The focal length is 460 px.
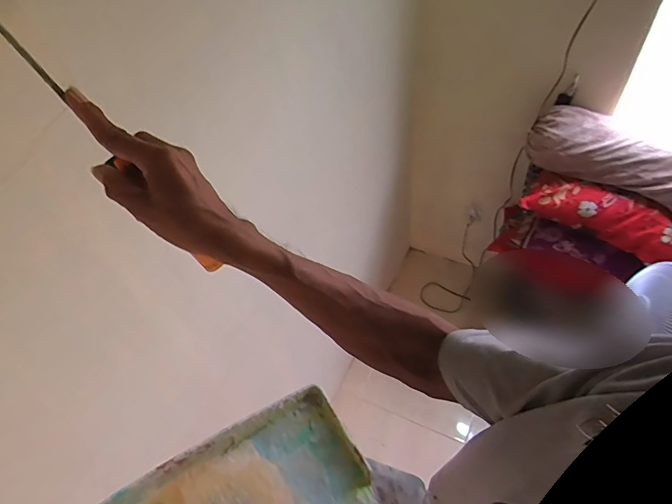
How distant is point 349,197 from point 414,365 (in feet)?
5.736

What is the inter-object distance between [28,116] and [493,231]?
74.67 inches

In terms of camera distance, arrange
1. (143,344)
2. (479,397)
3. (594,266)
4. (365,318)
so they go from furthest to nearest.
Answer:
(594,266) > (143,344) > (365,318) > (479,397)

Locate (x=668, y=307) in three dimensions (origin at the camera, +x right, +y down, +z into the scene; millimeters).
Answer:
(1000, 167, 1341)

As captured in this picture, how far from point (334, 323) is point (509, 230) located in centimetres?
159.5

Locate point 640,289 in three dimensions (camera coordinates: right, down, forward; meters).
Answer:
(0.919, 0.113, 1.347)

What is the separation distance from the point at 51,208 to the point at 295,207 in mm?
1614

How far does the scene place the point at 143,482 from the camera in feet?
2.125

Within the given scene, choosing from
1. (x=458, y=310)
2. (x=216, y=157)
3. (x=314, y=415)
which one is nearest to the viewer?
(x=314, y=415)

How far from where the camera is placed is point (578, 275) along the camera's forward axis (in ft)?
5.832

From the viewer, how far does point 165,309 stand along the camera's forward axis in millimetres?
841

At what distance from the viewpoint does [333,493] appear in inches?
25.21

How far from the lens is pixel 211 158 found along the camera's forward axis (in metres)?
2.084

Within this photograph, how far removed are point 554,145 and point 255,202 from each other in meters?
1.359

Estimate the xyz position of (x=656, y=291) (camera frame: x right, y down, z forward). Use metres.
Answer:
(0.954, 0.116, 1.328)

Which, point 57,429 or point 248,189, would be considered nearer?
point 57,429

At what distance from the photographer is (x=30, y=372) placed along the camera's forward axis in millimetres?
688

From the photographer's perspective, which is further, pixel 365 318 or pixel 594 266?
pixel 594 266

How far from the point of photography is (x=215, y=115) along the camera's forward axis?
77.83 inches

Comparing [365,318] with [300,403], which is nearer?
[365,318]

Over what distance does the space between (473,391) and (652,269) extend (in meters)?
1.243

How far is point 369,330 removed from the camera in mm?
427

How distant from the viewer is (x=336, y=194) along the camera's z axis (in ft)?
7.010
